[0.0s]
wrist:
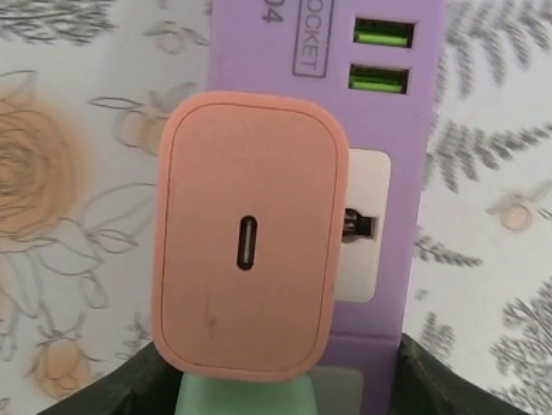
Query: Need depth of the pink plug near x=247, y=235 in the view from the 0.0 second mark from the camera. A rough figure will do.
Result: Around 87 mm.
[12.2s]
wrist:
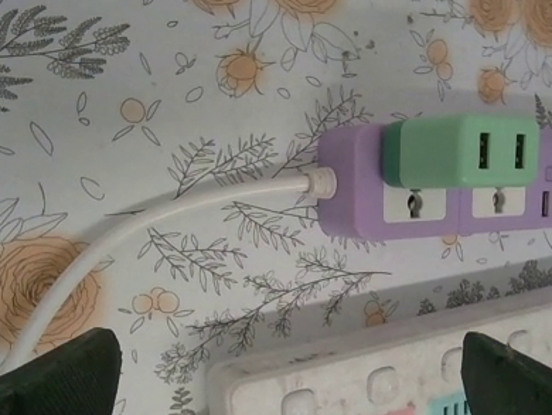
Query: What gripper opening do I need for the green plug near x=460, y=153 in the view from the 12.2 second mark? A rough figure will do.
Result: Around 24 mm across.
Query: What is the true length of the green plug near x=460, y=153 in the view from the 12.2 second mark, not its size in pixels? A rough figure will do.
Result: Looks like 59 mm.
